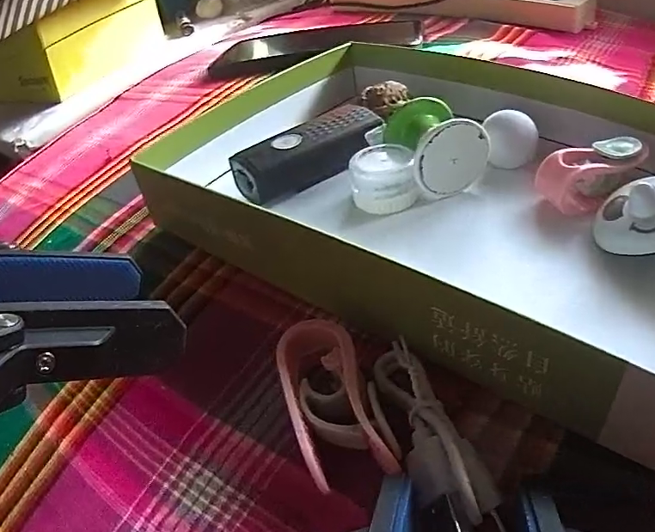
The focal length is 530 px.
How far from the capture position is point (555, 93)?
21.8cm

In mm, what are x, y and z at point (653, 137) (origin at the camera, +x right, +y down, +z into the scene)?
(136, -62, 194)

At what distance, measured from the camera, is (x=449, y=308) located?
127 mm

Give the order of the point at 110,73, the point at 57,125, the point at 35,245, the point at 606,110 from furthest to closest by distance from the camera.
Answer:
the point at 110,73, the point at 57,125, the point at 35,245, the point at 606,110

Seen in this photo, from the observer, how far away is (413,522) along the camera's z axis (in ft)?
0.345

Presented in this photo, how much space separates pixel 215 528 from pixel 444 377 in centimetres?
7.8

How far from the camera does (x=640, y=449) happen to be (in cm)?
10.7

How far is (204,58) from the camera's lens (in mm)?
451

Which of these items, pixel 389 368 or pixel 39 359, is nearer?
pixel 39 359

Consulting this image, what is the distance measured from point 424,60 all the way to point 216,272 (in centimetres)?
15.1

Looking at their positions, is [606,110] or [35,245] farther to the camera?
[35,245]

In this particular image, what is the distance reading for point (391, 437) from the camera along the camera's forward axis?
0.126 meters

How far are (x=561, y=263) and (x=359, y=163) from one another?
87 mm

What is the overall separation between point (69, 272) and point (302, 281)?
77 mm

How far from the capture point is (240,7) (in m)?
0.596

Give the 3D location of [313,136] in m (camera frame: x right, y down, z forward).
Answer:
(-0.008, -0.055, 0.224)

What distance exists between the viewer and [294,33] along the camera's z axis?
417 millimetres
